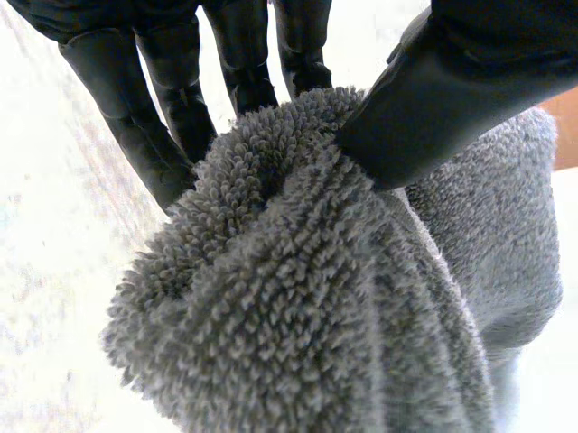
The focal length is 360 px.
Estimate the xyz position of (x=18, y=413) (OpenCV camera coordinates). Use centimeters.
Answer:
(-42.8, 30.7, 55.5)

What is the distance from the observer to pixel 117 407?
620mm

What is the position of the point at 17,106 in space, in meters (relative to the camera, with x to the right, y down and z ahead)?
(-0.456, -0.189, 0.588)

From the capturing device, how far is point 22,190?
0.58 meters

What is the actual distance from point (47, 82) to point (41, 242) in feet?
0.91

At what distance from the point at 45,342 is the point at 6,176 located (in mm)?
281

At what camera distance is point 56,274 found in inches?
23.57

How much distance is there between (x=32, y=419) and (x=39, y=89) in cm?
54.8

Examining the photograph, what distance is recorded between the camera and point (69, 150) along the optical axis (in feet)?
2.04

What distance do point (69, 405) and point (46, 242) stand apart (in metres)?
0.28

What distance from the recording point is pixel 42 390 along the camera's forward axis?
1.881ft

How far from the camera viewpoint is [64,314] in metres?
0.60

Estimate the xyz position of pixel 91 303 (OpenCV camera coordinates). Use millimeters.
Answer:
(-349, 148, 620)

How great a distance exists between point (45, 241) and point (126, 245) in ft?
0.42

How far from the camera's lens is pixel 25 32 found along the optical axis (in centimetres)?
60.3

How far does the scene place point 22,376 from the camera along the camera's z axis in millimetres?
562

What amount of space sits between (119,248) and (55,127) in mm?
238

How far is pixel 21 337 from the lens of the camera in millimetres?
567
